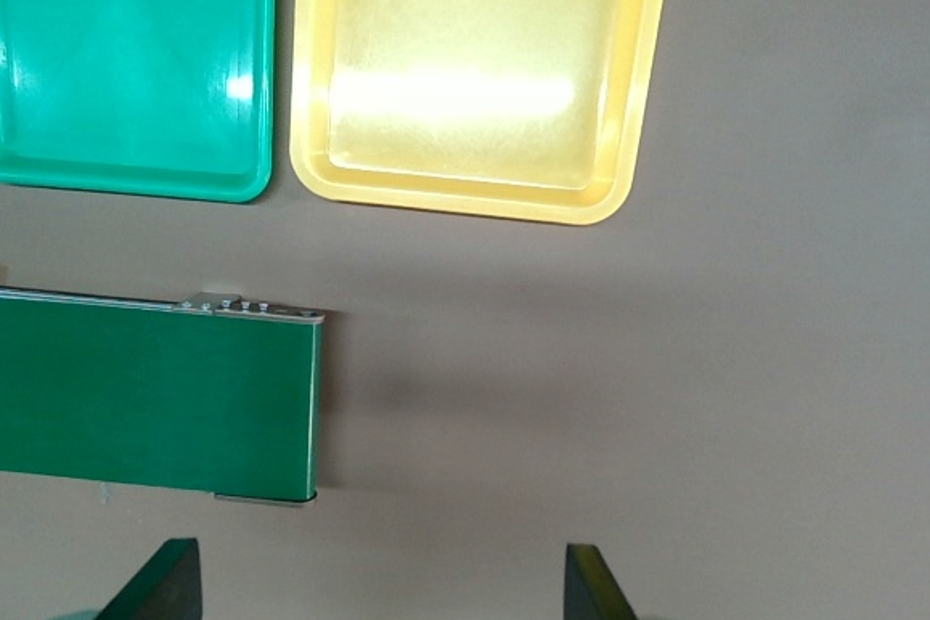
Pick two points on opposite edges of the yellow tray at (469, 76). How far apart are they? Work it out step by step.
Physical size ≈ 26.6 cm
Opposite edges: (295, 70), (646, 84)
Size in pixels = sqrt((646 - 295)^2 + (84 - 70)^2) = 351 px
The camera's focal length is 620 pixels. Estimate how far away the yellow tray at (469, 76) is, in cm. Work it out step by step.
Distance from the camera = focal length * physical size / size in pixels = 620 * 26.6 / 351 = 47.0 cm
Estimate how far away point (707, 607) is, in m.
0.596
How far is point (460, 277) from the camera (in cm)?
52.7
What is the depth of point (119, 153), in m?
0.513
